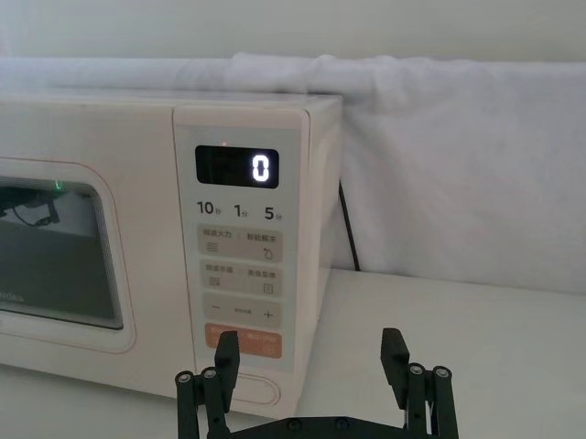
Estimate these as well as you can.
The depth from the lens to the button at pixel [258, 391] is 11.0 in.
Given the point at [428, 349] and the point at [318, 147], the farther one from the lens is the point at [428, 349].
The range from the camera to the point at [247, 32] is 21.5 in.
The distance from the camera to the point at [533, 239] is 18.9 in.
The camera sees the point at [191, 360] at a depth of 11.0 in.
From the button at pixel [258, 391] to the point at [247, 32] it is 19.7 in.
